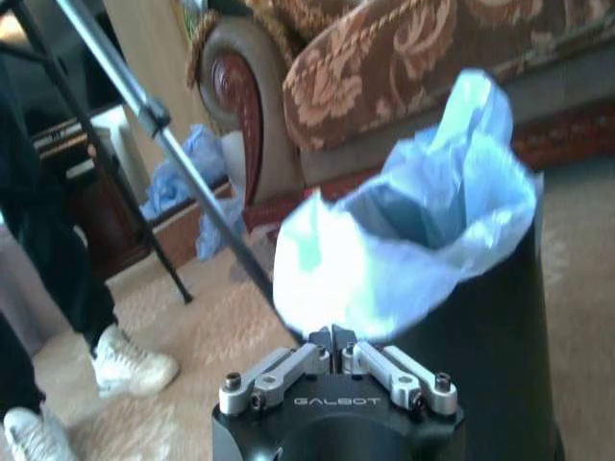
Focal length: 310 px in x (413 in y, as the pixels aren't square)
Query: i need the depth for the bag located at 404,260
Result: 24.6 centimeters.
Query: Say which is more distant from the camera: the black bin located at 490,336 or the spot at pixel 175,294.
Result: The spot at pixel 175,294.
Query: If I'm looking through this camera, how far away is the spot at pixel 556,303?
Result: 52.9 centimeters.
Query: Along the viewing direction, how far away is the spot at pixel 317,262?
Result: 31.1 centimeters.
